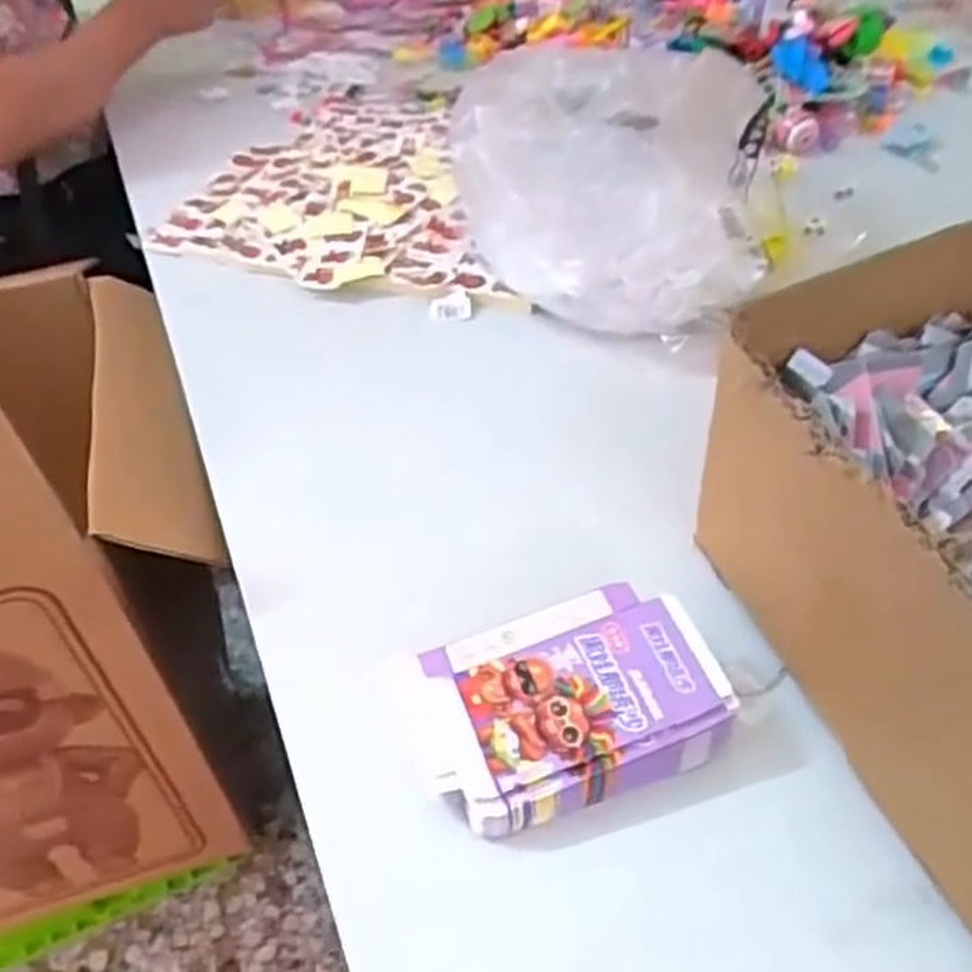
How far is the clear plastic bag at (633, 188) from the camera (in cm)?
70.9
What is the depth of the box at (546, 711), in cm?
45.6
